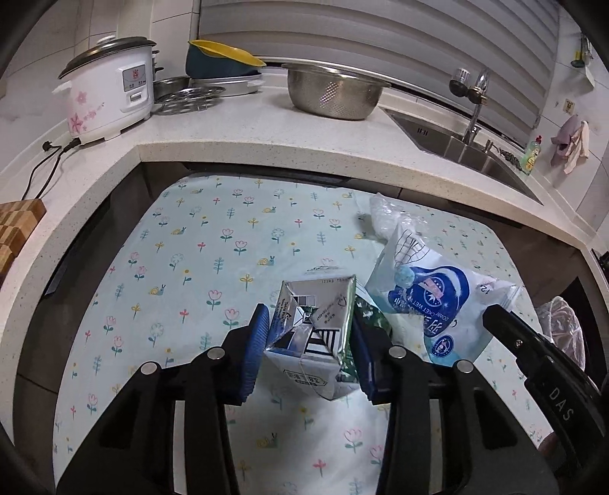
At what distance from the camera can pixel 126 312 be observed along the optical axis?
19.8cm

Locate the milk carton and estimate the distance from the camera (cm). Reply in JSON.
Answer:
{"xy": [311, 334], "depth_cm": 9.9}

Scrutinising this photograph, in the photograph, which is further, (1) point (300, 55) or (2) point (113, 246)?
(1) point (300, 55)

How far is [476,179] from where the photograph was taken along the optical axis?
402 millimetres

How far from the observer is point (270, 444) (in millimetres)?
139

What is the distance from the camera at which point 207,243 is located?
0.921 feet

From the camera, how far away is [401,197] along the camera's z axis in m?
0.411

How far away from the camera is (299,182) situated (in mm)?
392

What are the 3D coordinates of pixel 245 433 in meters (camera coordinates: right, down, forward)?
(-0.049, 0.153, 0.143)

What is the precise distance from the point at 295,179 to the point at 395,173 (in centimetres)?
17.2

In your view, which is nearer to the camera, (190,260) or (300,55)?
(190,260)

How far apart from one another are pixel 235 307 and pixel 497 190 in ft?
1.915

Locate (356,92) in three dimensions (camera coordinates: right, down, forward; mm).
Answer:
(114, -344, 430)

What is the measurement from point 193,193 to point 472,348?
414mm

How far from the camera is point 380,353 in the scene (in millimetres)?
78

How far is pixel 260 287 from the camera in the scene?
24.6 cm

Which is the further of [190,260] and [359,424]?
[190,260]

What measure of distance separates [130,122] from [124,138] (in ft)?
0.160
